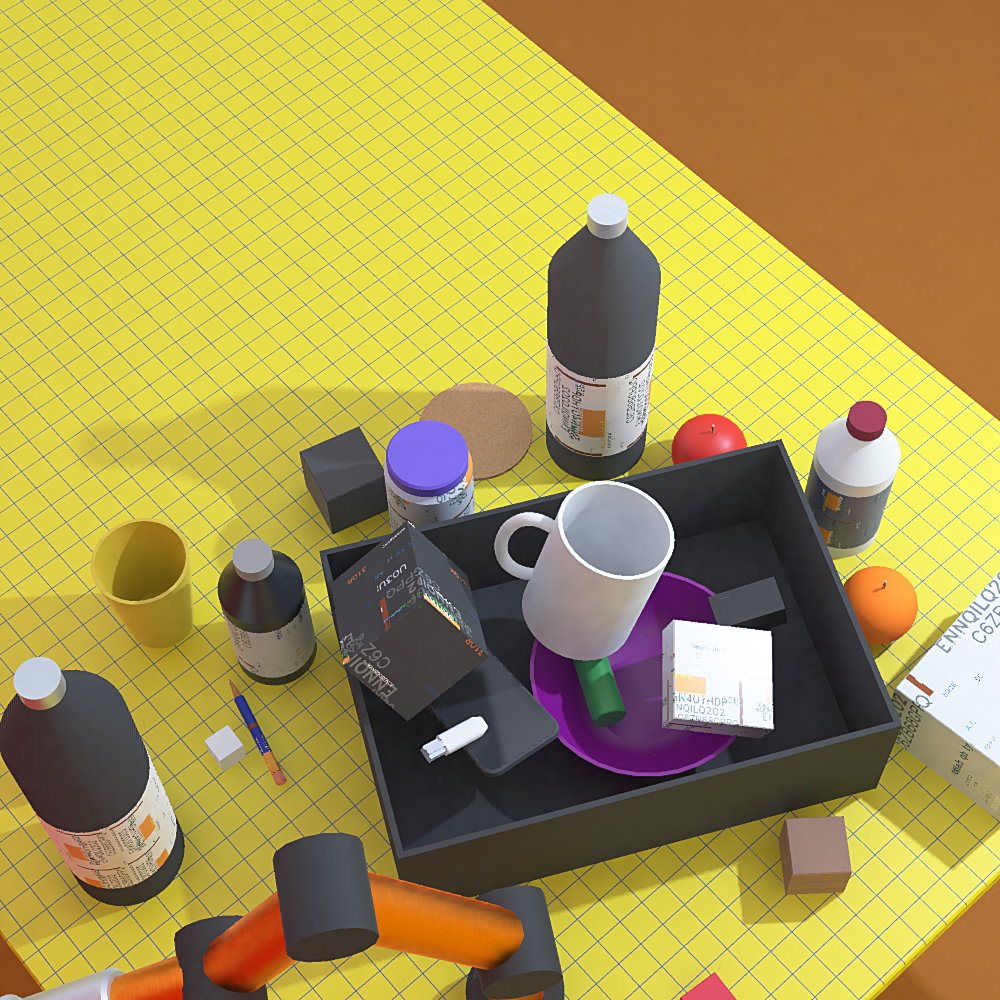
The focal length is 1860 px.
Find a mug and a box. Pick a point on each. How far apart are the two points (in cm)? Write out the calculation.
Mug: at (582, 593), depth ≈ 137.9 cm
Box: at (717, 679), depth ≈ 140.8 cm
Difference across the image ≈ 12.3 cm
Depth difference = 140.8 − 137.9 = 2.9 cm
Straight-line distance = √(difference across the image² + depth difference²) = √(12.3² + 2.9²) = 12.6 cm
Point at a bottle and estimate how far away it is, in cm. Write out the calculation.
Position in the image: (91, 782)
Opposite edges: (32, 807), (146, 751)
Apparent size = √((146 − 32)² + (807 − 751)²) = 127 px
Physical size ≈ 8.4 cm
Depth = focal length × physical size ÷ apparent size = 1860 × 8.4 ÷ 127 = 123.0 cm
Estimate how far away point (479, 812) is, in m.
1.459
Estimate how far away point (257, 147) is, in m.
1.821
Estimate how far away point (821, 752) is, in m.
1.366
